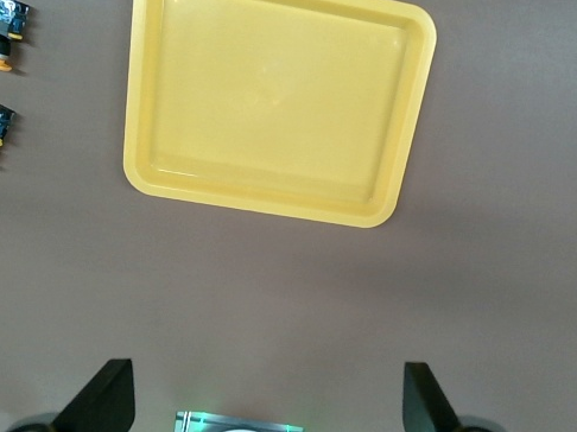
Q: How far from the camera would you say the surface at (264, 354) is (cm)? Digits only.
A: 66.5
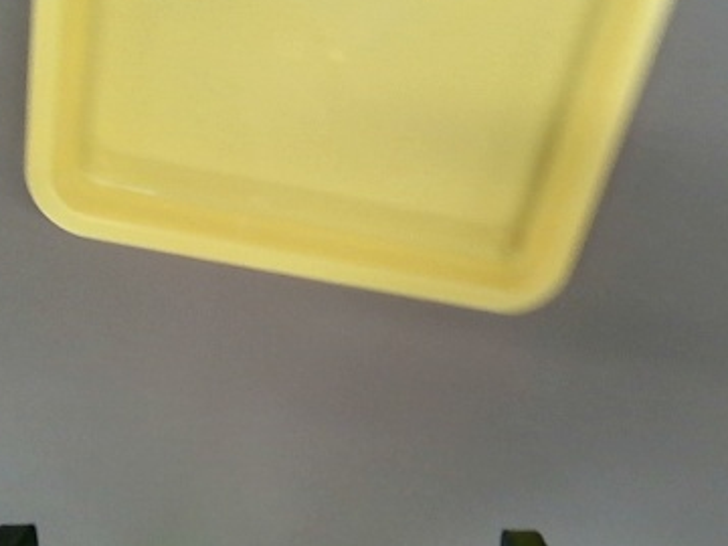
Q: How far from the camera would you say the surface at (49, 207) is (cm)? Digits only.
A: 45.9
